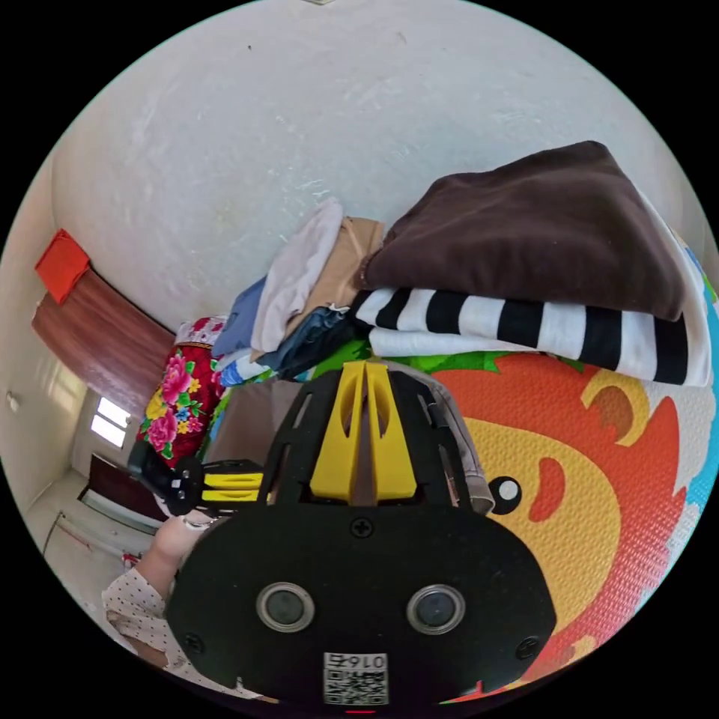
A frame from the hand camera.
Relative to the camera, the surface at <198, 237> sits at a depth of 0.642 m.
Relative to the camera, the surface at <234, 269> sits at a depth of 0.794 m.
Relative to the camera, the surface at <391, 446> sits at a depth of 0.072 m.
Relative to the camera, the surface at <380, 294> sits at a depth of 0.312 m.
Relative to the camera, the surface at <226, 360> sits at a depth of 0.782 m.
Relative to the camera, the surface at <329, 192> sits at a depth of 0.485 m.
